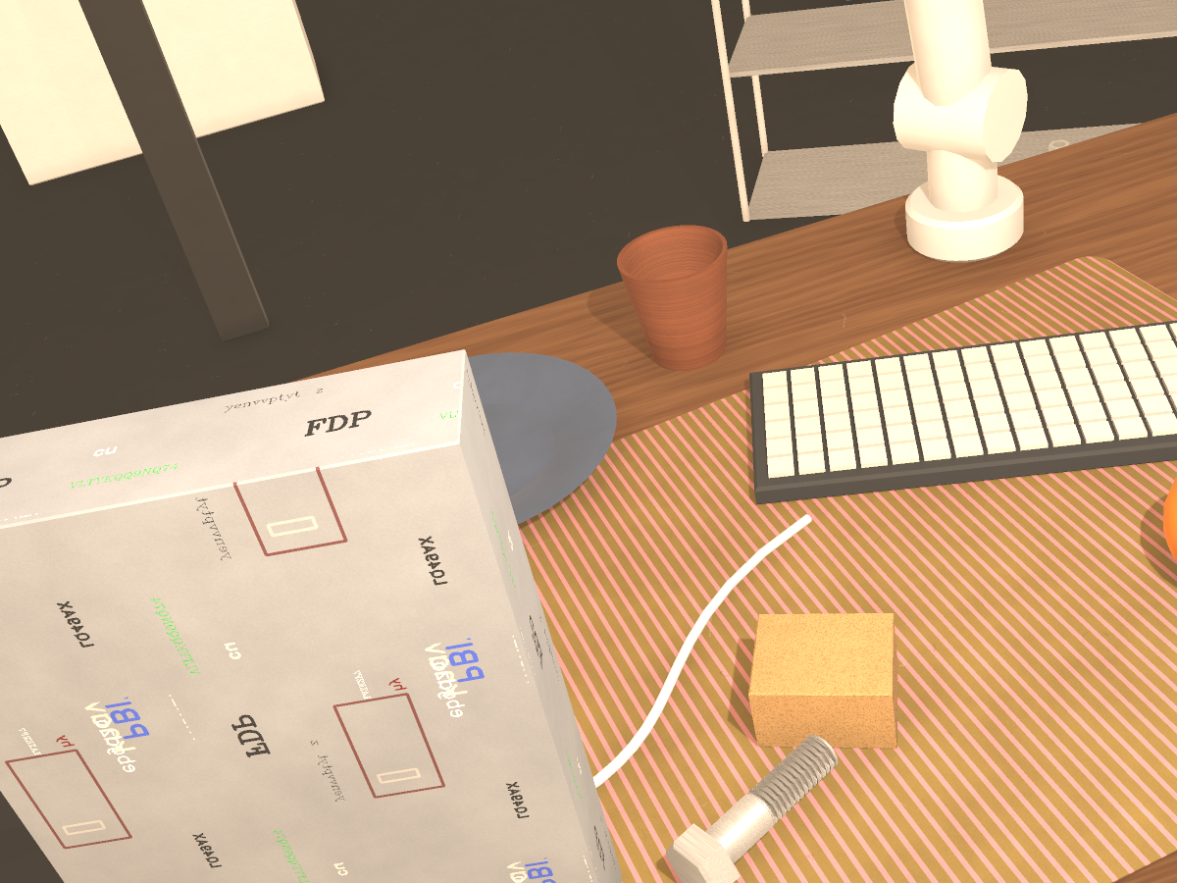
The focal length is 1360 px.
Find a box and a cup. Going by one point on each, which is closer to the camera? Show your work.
Box: pixel (825, 680), depth: about 67.5 cm
Cup: pixel (682, 303), depth: about 94.6 cm
Comparison: 67.5 < 94.6
Closer: box
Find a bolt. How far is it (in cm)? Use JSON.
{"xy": [750, 816], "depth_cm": 63.9}
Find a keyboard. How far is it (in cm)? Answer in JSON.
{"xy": [966, 414], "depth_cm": 85.8}
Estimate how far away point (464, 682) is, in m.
0.497
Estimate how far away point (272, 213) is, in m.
2.900
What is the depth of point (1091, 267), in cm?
99.3
